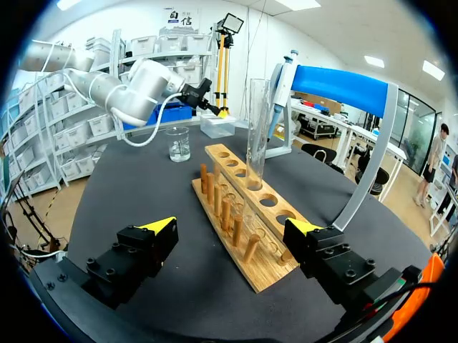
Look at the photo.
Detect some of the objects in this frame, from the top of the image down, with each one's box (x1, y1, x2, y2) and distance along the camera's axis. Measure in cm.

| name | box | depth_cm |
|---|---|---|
| white storage bin | [186, 35, 210, 54] | 129.0 |
| white storage bin | [175, 64, 201, 84] | 142.0 |
| white table | [291, 101, 353, 169] | 130.5 |
| glass beaker | [165, 127, 190, 162] | 37.4 |

